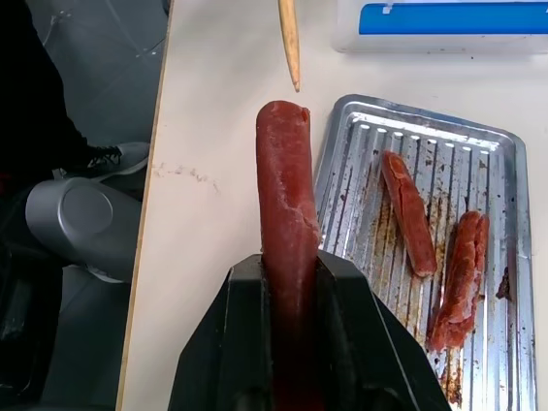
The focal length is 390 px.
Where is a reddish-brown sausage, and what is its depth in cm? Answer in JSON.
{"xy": [455, 320], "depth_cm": 20.9}
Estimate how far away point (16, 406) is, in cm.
30.7
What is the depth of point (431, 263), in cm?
22.3
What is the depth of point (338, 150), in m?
0.264
